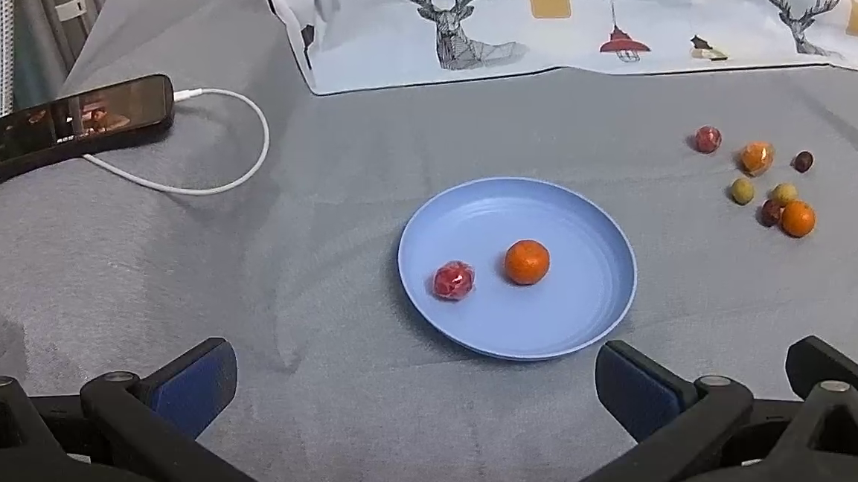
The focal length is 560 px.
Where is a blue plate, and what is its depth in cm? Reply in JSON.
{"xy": [574, 306], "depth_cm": 43.0}
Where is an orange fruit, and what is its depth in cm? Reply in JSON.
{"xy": [524, 263], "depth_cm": 44.1}
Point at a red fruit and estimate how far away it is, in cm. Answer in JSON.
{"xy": [455, 277], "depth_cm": 42.8}
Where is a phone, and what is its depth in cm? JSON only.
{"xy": [132, 111], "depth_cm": 35.5}
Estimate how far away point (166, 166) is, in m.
0.35
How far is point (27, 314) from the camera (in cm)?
24.4
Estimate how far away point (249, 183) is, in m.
0.45
